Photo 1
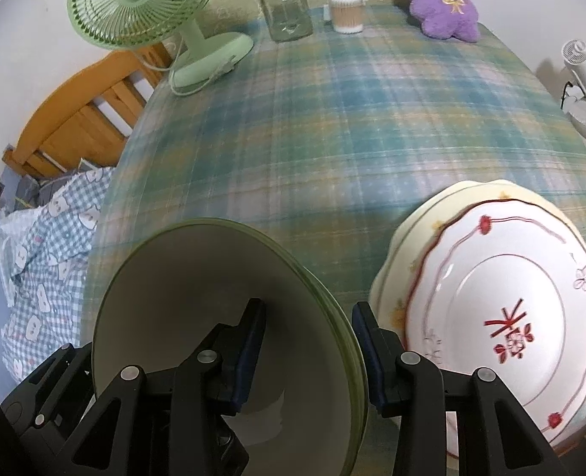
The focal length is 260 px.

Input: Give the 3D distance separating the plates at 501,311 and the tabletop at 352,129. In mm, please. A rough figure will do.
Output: 216 millimeters.
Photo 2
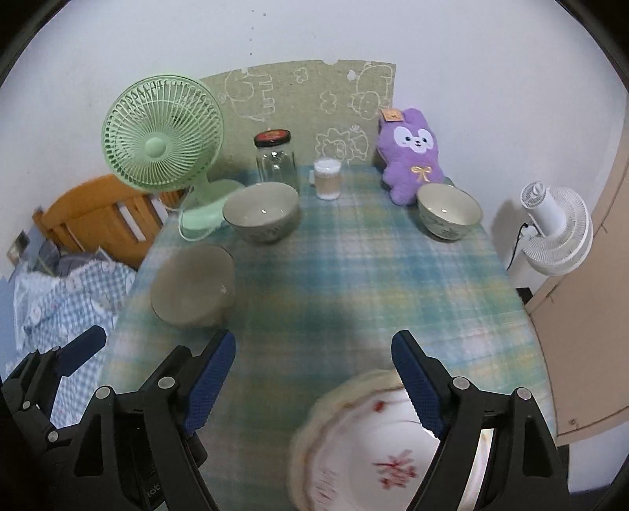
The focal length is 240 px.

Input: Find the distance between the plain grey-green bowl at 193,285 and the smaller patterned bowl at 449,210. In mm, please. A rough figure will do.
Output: 456 millimeters.
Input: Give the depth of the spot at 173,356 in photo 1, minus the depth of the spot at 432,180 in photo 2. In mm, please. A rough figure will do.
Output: -299 millimeters.
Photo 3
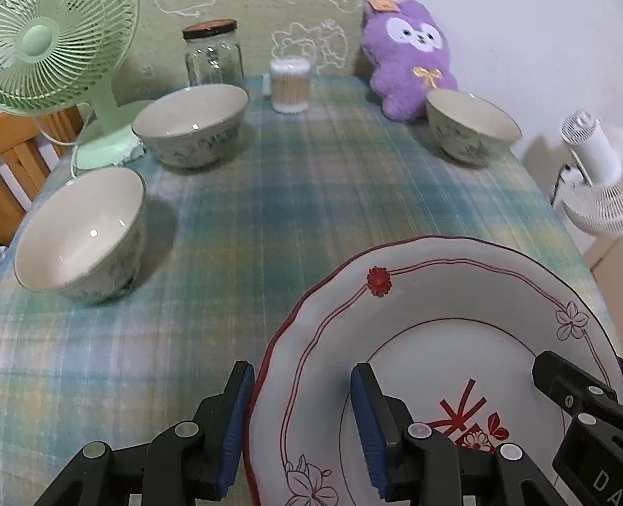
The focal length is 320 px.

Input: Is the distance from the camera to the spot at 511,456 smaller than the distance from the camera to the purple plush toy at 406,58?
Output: Yes.
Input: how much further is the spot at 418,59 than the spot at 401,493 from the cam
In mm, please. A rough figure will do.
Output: 307 millimeters.
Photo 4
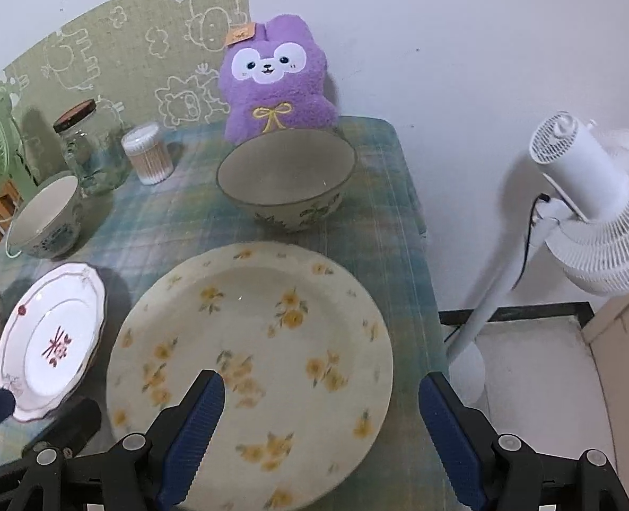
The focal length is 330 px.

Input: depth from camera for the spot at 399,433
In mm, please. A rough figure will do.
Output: 190 millimeters.
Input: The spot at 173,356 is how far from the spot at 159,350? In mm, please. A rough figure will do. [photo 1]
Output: 9 millimeters.
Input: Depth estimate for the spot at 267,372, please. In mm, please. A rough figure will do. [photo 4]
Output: 224 millimeters.
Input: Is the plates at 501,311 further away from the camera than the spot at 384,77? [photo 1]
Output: No.
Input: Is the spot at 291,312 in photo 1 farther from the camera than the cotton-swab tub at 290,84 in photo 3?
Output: No.
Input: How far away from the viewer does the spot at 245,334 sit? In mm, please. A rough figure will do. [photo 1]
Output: 90 millimeters.
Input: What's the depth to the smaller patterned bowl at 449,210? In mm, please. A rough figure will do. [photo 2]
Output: 396 millimeters.
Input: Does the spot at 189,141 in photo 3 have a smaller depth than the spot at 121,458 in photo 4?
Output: No.
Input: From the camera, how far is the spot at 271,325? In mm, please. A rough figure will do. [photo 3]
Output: 220 millimeters.
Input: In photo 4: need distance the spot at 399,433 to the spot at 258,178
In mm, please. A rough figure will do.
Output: 258 millimeters.
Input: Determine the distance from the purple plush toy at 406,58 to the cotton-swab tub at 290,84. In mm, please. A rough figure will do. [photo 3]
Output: 165 millimeters.
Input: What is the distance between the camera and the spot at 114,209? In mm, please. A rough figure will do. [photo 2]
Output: 604 millimeters.
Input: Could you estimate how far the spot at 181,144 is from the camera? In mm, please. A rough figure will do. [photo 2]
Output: 287 millimeters.
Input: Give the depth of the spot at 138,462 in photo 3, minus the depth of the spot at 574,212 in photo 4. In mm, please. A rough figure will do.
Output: -316 millimeters.
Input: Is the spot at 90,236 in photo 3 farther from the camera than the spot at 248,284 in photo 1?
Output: Yes.
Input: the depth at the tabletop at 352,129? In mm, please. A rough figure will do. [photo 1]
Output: 249 millimeters.
